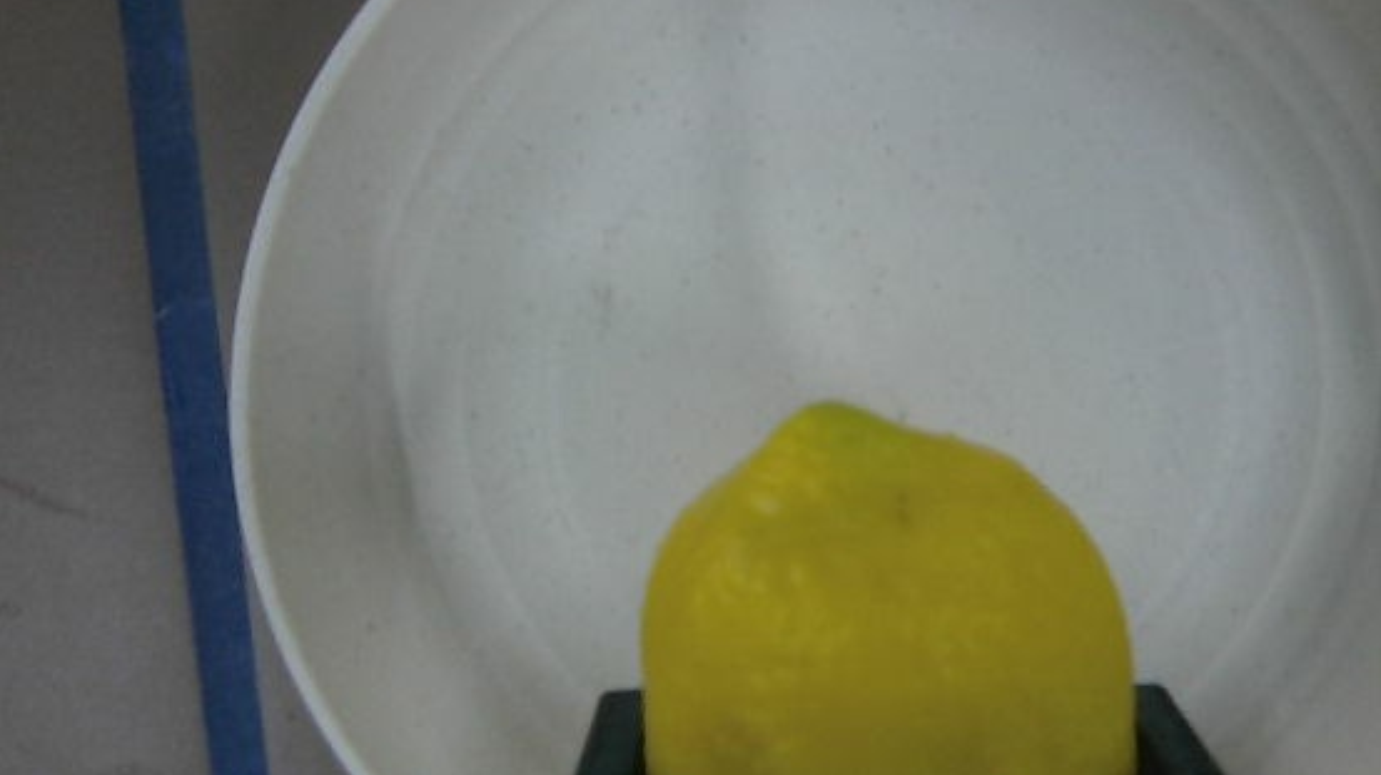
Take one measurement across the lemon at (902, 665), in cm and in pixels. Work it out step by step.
Physical size ≈ 5.8 cm
Edge pixels: (644, 665), (1130, 665)
Size in pixels = 1130 - 644 = 486 px
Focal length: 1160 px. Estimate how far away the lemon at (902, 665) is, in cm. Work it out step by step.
Depth = focal length * physical size / size in pixels = 1160 * 5.8 / 486 = 13.8 cm
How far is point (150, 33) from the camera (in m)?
0.184
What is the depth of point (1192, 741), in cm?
13.5
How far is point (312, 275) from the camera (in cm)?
17.1
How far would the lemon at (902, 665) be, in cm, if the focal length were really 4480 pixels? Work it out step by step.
Depth = focal length * physical size / size in pixels = 4480 * 5.8 / 486 = 53.5 cm
